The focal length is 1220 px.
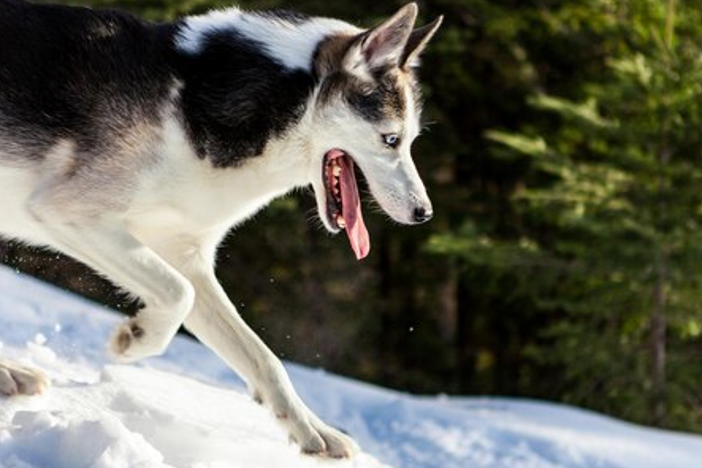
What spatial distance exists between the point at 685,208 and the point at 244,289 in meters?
7.33

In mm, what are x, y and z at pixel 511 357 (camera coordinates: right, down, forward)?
(2407, 1860, 18380)

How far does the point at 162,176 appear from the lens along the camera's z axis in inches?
158

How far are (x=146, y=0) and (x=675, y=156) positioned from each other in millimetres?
6517

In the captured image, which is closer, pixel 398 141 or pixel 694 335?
pixel 398 141

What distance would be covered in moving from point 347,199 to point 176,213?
59cm

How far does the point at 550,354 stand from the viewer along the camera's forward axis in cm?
1299

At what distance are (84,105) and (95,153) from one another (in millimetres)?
169

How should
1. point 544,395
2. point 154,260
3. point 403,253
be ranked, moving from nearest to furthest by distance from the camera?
point 154,260, point 544,395, point 403,253

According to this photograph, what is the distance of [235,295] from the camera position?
1686 cm

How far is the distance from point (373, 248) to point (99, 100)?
14613 millimetres

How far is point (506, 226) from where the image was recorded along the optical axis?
54.2ft

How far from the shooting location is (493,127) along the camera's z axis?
58.9 feet

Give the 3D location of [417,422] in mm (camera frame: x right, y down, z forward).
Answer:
(369, 1045, 6763)

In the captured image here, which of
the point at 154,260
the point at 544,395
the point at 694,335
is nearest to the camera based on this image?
the point at 154,260

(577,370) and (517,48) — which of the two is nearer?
(577,370)

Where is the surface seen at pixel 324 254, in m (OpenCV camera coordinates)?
(-0.39, 0.30, 17.74)

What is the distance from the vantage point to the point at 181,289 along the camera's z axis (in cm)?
393

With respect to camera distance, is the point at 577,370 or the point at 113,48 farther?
the point at 577,370

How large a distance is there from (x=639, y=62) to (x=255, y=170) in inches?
315

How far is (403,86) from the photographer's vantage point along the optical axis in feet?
14.3

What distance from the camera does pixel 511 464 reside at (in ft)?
20.9

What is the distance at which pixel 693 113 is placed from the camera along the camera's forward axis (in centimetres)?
1166
